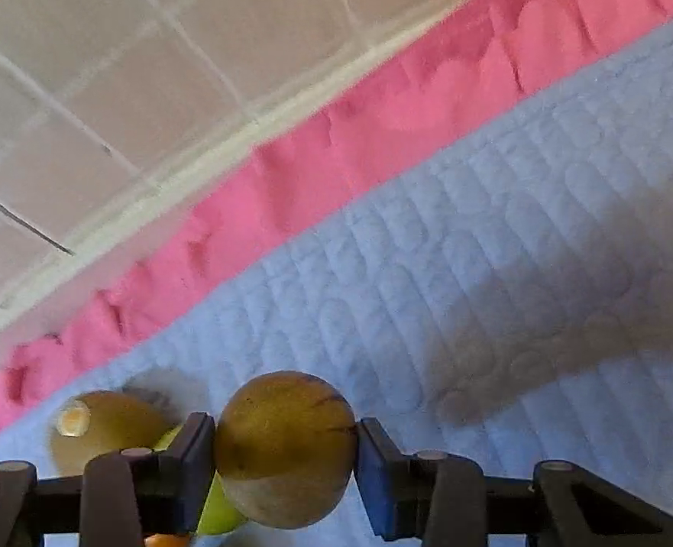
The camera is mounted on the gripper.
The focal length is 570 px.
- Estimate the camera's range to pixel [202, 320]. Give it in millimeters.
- 285 millimeters
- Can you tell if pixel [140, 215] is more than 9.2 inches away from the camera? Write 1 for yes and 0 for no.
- 1
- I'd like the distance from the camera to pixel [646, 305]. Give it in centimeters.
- 19.5 centimeters
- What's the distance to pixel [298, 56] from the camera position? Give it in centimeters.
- 28.7 centimeters
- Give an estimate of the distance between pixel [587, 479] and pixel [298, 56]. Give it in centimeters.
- 25.9 centimeters
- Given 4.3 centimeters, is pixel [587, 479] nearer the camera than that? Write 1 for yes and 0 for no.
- 0
